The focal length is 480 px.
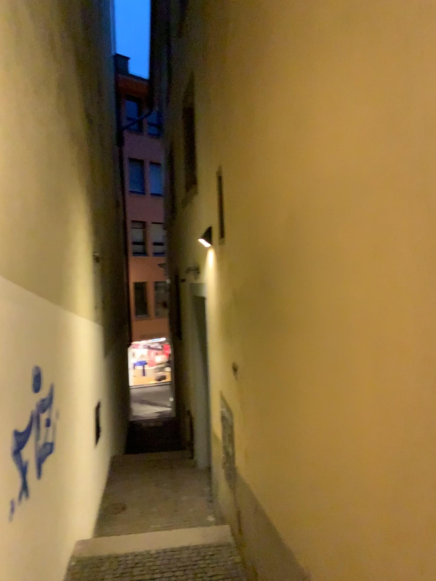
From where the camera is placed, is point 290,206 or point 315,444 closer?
point 315,444

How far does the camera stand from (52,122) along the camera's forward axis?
10.5 ft

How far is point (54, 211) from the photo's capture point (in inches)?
131

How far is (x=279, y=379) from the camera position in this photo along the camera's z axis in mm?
2324

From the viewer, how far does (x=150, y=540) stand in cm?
407

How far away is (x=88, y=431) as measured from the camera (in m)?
4.32

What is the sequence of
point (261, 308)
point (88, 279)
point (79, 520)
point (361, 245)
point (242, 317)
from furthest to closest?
1. point (88, 279)
2. point (79, 520)
3. point (242, 317)
4. point (261, 308)
5. point (361, 245)

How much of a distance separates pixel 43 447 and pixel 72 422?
984mm

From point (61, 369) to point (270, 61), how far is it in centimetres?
238

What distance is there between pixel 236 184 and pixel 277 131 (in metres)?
0.83

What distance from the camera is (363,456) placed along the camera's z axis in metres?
1.44

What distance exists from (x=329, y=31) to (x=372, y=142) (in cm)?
59

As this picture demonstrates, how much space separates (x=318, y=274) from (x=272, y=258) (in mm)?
549

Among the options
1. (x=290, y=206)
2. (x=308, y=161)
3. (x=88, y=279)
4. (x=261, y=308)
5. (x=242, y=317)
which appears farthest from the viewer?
(x=88, y=279)

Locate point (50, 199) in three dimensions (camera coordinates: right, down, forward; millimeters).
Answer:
(-1133, -573, 3244)

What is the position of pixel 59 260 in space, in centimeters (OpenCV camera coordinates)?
(-111, -16, 335)

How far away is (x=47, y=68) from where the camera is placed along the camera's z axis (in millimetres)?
3072

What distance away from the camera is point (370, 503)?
1.40 meters

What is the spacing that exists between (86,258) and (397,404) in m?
4.08

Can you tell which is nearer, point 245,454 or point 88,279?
point 245,454

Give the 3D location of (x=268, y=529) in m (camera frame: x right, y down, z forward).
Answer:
(0.30, 1.44, 2.82)

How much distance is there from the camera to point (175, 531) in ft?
13.8

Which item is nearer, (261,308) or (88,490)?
(261,308)
